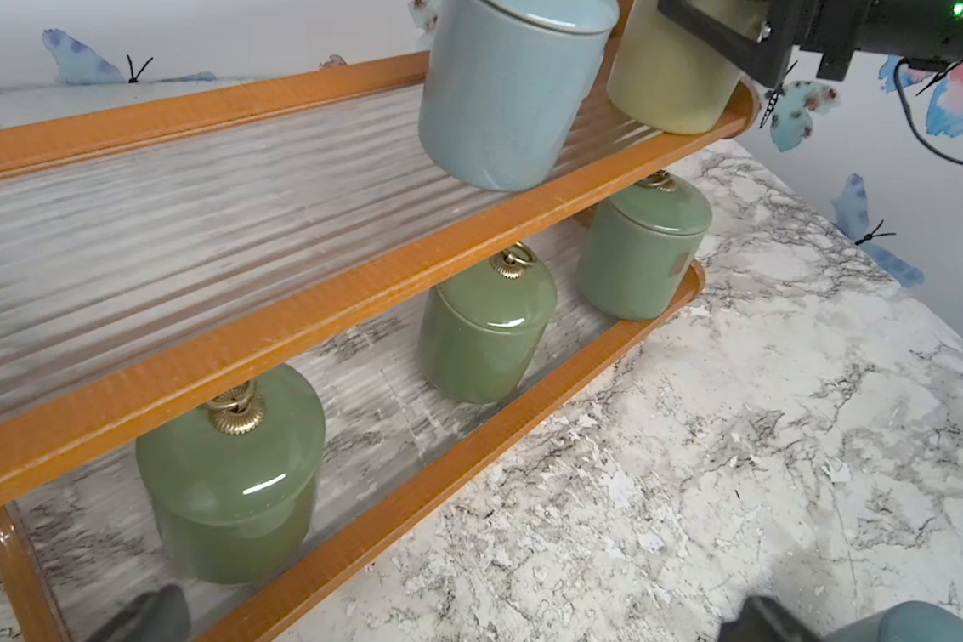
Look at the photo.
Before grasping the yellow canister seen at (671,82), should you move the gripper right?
Yep.
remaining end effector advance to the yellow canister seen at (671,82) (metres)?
0.30 metres.
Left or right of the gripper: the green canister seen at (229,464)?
Left.
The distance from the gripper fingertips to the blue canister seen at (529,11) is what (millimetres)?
207 millimetres.
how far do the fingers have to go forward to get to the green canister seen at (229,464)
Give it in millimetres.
107 millimetres.
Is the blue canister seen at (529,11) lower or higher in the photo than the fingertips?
Higher.
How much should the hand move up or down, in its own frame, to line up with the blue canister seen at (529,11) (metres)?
Up 0.08 metres.
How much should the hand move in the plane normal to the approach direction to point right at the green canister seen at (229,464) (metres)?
Left 0.09 metres / down 0.07 metres.
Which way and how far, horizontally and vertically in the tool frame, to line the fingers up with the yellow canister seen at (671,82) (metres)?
Right 0.13 metres / up 0.04 metres.
